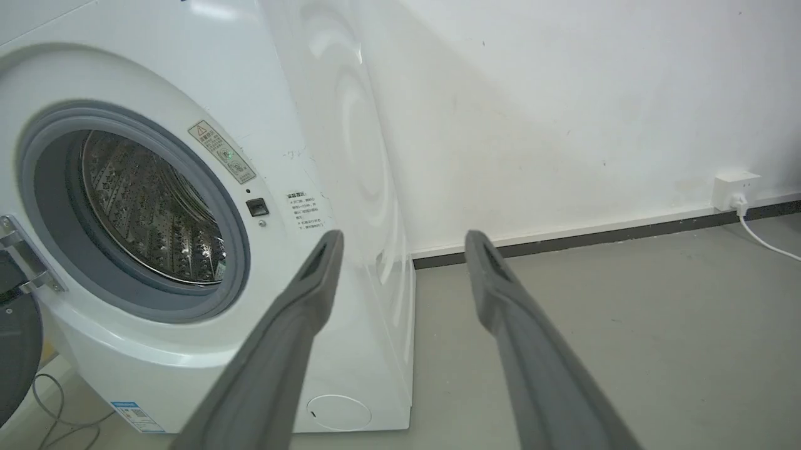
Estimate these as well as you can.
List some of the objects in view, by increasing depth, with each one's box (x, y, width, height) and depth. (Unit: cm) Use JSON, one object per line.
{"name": "white washing machine", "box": [0, 0, 415, 432], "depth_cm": 35.8}
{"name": "white power cord", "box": [730, 194, 71, 67], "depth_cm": 77.3}
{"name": "white power plug", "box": [712, 172, 89, 89], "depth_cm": 78.0}
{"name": "white wall socket", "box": [712, 171, 48, 40], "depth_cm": 78.8}

